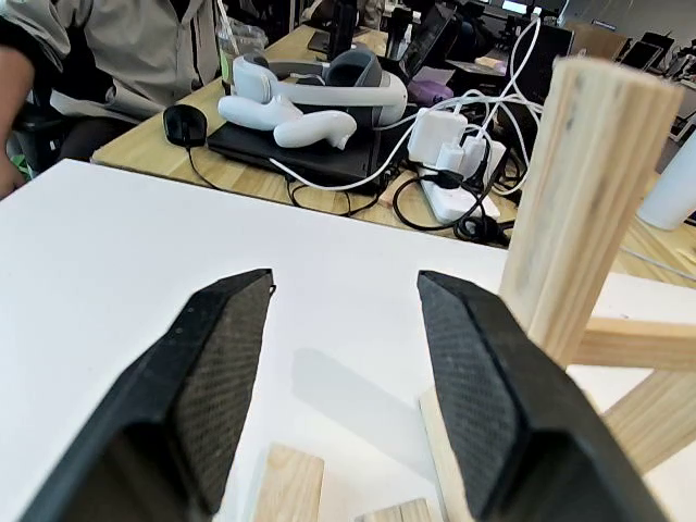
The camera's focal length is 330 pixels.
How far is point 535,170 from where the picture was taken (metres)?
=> Maybe 0.12 metres.
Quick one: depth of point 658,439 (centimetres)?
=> Looks like 19 centimetres.
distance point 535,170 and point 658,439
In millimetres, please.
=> My estimate is 198 millimetres.
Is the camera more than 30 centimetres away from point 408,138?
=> Yes.
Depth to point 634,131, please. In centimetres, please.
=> I'd estimate 9 centimetres.
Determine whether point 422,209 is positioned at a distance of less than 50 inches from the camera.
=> Yes.
